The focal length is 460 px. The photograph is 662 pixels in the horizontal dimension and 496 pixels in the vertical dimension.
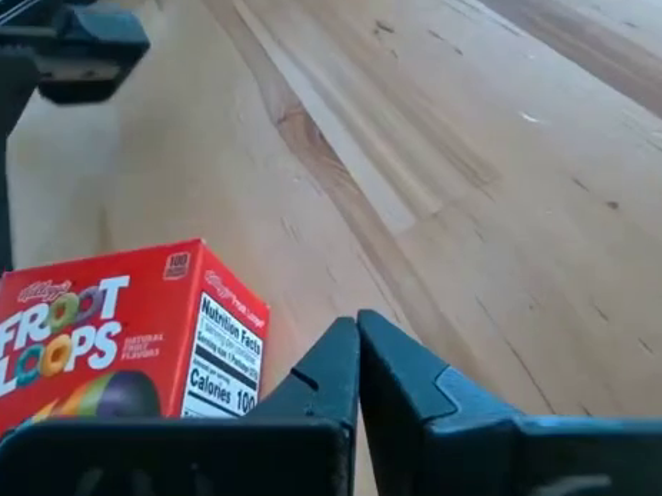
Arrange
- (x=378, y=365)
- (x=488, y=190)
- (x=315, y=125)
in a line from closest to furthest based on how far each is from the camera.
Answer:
(x=378, y=365) < (x=488, y=190) < (x=315, y=125)

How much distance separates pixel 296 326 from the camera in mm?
148

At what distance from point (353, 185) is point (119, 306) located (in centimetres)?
9.1

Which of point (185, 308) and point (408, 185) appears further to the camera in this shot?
point (408, 185)

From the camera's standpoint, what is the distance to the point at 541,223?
0.460 feet

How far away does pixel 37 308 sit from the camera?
127 mm

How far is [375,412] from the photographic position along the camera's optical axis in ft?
0.272

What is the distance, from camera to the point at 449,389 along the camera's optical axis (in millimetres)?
68

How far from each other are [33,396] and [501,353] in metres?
0.120

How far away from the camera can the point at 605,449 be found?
0.036 meters

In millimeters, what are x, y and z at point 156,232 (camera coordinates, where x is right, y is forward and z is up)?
(-73, 192, 7)

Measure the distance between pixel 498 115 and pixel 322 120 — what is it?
0.069 meters

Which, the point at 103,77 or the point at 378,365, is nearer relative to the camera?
the point at 378,365

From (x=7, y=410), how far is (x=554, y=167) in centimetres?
16.9

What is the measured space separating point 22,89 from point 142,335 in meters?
0.120

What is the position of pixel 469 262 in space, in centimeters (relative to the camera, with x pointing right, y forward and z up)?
(4.1, 14.1, -0.4)

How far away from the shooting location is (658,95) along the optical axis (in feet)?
0.492

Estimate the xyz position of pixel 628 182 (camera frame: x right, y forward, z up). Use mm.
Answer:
(86, 138, 19)

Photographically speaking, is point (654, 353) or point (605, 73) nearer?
point (654, 353)

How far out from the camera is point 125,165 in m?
0.225

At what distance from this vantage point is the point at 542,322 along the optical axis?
12.5 cm

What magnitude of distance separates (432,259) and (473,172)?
0.116 ft

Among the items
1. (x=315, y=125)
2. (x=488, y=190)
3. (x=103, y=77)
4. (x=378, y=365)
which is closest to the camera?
(x=378, y=365)
